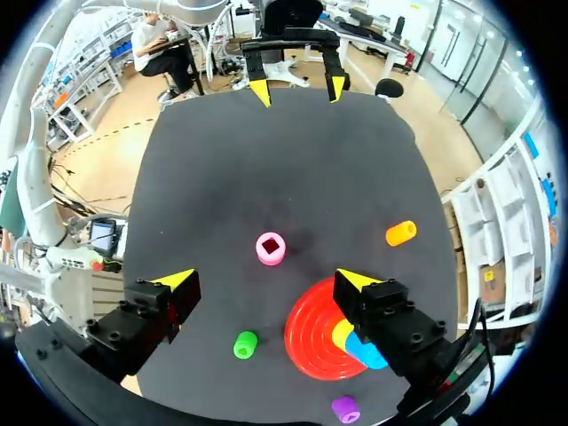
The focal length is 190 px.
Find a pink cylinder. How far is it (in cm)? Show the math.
Location: (271, 249)
Opposite edges: (256, 248), (286, 248)
Size in the image = 286 − 256 = 30 px
Actual size ≈ 3.6 cm
Depth = focal length × actual size / size in the image = 190 × 3.6 / 30 = 22.8 cm
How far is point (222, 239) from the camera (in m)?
0.28
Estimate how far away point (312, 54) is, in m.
1.96
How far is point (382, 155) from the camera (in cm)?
34.3
